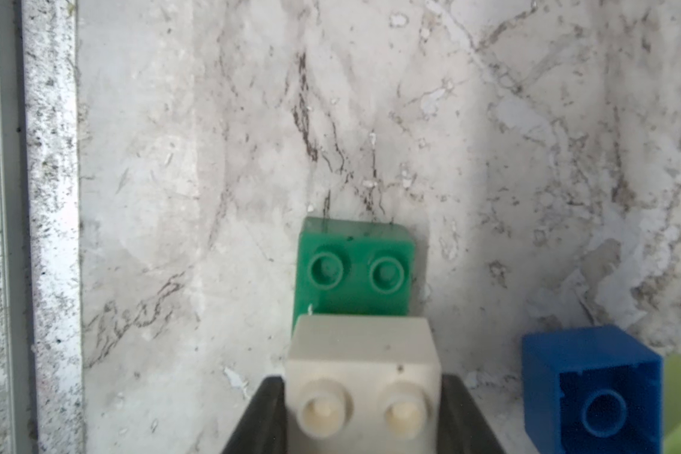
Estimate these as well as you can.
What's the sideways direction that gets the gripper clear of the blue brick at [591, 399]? left
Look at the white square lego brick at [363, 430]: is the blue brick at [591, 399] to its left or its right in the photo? right
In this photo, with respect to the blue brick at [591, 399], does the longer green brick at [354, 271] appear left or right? left
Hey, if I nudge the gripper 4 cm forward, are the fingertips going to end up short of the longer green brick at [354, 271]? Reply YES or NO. NO
